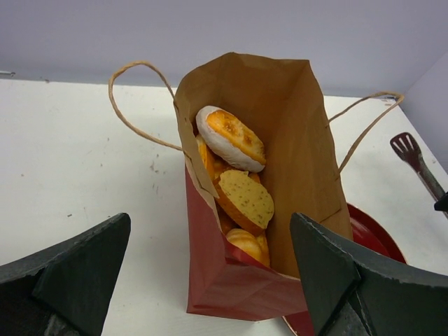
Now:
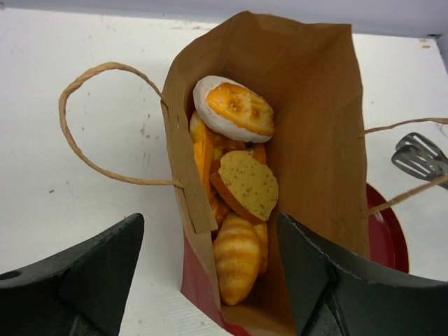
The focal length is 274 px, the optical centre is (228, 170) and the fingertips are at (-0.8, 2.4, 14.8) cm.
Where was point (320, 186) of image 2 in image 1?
[304, 178]
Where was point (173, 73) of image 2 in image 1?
[181, 92]
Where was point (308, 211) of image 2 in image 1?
[298, 204]
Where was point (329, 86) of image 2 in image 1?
[301, 105]
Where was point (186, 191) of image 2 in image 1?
[193, 160]
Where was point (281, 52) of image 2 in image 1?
[261, 86]
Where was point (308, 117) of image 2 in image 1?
[290, 135]
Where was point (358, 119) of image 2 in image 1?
[323, 115]
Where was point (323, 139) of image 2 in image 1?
[302, 144]
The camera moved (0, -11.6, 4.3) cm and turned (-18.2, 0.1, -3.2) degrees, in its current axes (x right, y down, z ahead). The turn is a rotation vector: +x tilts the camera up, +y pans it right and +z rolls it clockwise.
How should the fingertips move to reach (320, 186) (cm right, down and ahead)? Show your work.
Same point in image 1: (304, 178)
Lens distortion: small
Corrected for the turn = (304, 178) rotated by (18.2, -0.1, 3.2) degrees = (308, 93)
Shift in y = 93 - 186 = -93 px
Pixels from centre = 93 - 170 = -77 px
Depth = (focal length * move down - pixels from centre * move ahead) / shift = (274 * (-11.6) - (-77) * 4.3) / (-93) = (-3178.4 - (-331.1)) / (-93) = -2847.3 / (-93) = 30.6 cm
Right of the camera = (x - centre x) * depth / focal length = (320 - 228) * 30.6 / 274 = 10.3 cm
Down from the camera = (y - centre y) * depth / focal length = (186 - 170) * 30.6 / 274 = 1.8 cm
From the fingertips = (right, down, depth) - fingertips = (10.3, 1.8, 30.6) - (-0.8, 2.4, 14.8) = (11.1, -0.6, 15.8) cm
Is that point where the fingertips would close? no
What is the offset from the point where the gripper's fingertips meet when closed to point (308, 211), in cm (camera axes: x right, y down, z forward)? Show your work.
Same point in image 1: (298, 204)
Lens distortion: small
Corrected for the turn = (298, 204) rotated by (18.2, -0.1, 3.2) degrees = (299, 120)
Shift in y = 120 - 211 = -91 px
Pixels from centre = 120 - 170 = -50 px
Depth = (focal length * move down - pixels from centre * move ahead) / shift = (274 * (-11.6) - (-50) * 4.3) / (-91) = (-3178.4 - (-215)) / (-91) = -2963.4 / (-91) = 32.6 cm
Right of the camera = (x - centre x) * depth / focal length = (308 - 228) * 32.6 / 274 = 9.5 cm
Down from the camera = (y - centre y) * depth / focal length = (211 - 170) * 32.6 / 274 = 4.9 cm
From the fingertips = (right, down, depth) - fingertips = (9.5, 4.9, 32.6) - (-0.8, 2.4, 14.8) = (10.3, 2.5, 17.8) cm
Is that point where the fingertips would close? no
